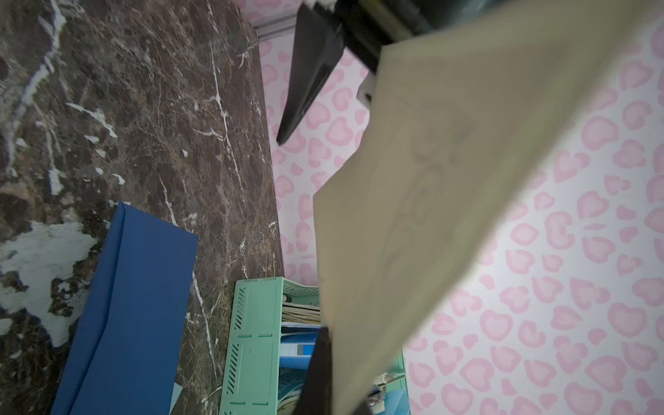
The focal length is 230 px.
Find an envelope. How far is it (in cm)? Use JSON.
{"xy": [118, 375], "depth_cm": 22.0}
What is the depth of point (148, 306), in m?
0.256
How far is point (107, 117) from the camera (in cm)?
24.2
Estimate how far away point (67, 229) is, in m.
0.201
